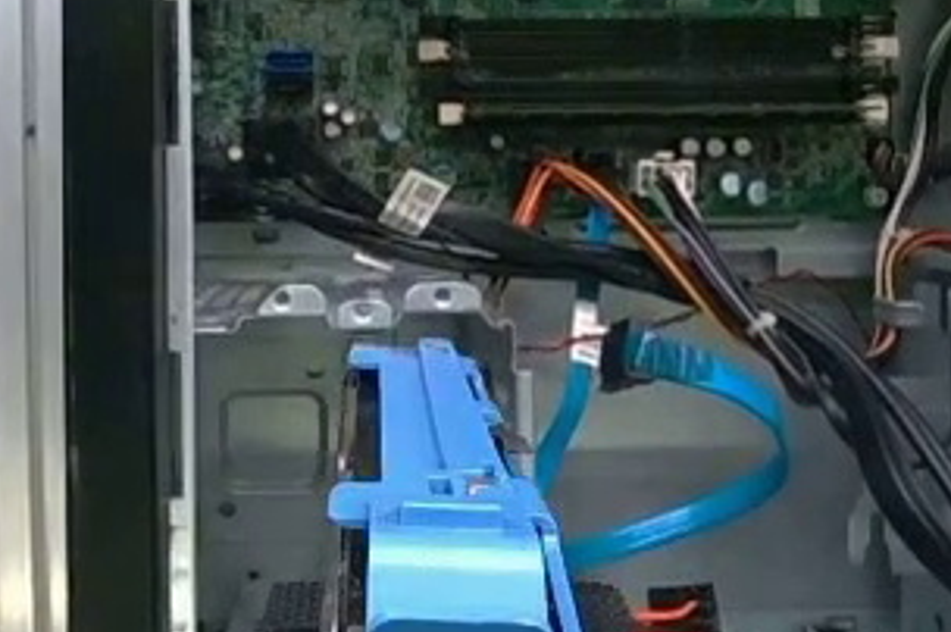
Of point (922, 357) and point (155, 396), point (155, 396) is higher.
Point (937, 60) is 2.0 centimetres above the tabletop.
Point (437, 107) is 3.4 centimetres above the tabletop.
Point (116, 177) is 17.4 centimetres above the tabletop.
